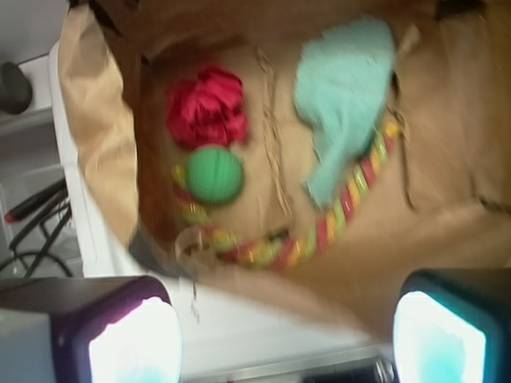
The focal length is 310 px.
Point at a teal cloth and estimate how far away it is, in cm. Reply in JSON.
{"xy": [345, 68], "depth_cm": 22.2}
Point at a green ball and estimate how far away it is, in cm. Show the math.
Position in the image: (213, 170)
Edges: (214, 147), (214, 203)
Size in pixels = 203 - 147 = 56 px
Actual size ≈ 4.1 cm
Depth = focal length · actual size / size in pixels = 310 · 4.1 / 56 = 22.7 cm
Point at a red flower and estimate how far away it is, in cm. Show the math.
Position in the image: (205, 114)
Edges: (202, 69), (208, 144)
Size in pixels = √((208 - 202)² + (144 - 69)²) = 75 px
Actual size ≈ 5.4 cm
Depth = focal length · actual size / size in pixels = 310 · 5.4 / 75 = 22.3 cm
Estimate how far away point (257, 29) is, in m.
0.242
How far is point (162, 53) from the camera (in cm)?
23.3
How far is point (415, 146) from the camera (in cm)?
24.7
